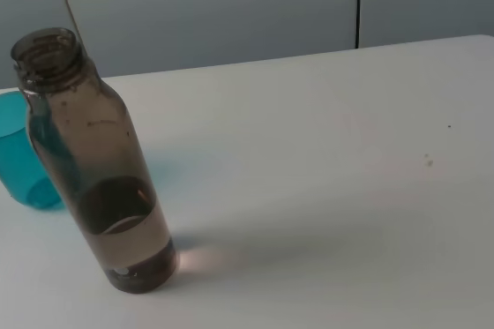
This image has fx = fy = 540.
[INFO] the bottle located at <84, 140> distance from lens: 32 cm
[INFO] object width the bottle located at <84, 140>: 6 cm
